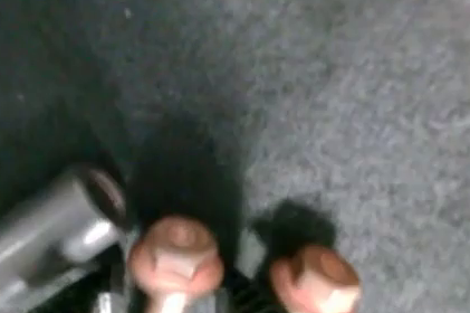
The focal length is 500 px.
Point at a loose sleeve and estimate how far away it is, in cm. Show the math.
Position in the image: (34, 245)
Endpoints: (19, 205), (67, 268)
Size in the image = √((67 - 19)² + (268 - 205)²) = 79 px
Physical size ≈ 1.8 cm
Depth = focal length × physical size / size in the image = 500 × 1.8 / 79 = 11.4 cm
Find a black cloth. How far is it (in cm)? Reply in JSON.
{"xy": [385, 84], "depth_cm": 9.6}
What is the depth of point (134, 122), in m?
0.105
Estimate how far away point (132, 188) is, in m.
0.113
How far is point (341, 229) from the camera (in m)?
0.113
